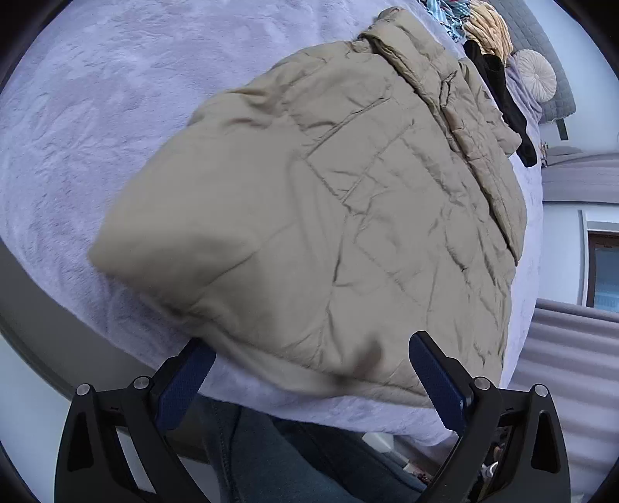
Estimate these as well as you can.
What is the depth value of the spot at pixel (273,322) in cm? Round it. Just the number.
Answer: 10
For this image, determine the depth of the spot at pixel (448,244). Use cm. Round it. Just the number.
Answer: 21
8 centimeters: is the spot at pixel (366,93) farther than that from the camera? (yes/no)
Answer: yes
